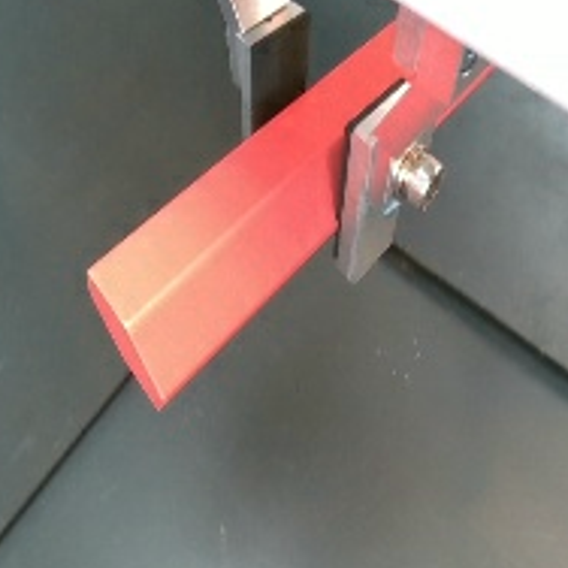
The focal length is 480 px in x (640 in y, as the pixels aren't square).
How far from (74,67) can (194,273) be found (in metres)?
0.187

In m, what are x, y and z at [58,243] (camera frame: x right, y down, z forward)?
(-0.122, -0.016, 0.255)

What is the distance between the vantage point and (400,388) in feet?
0.932

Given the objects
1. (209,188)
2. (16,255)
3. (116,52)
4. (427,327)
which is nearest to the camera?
(209,188)

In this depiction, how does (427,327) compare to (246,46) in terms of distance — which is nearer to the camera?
(246,46)

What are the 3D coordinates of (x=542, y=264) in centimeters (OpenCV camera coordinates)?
(15.4, -0.9, 28.0)

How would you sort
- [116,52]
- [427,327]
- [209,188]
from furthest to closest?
[427,327]
[116,52]
[209,188]

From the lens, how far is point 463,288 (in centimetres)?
29.9

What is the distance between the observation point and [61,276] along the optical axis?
25.6 centimetres

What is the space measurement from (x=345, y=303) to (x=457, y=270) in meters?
0.072

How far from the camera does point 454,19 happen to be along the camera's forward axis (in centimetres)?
7.3

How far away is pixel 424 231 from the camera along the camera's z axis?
0.309 metres

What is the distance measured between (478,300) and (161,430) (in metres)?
0.202

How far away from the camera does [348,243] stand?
5.46 inches

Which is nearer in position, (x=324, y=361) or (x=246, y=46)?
(x=246, y=46)

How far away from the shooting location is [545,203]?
0.908 ft

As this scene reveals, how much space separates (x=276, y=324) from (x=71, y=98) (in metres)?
0.153

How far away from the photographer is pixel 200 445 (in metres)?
0.269

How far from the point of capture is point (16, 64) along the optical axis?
0.241 metres

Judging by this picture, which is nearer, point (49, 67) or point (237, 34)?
point (237, 34)

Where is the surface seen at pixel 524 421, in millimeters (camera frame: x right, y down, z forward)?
(141, 61, 275)

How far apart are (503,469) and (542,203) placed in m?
0.118

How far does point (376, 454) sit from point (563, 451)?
10.8cm
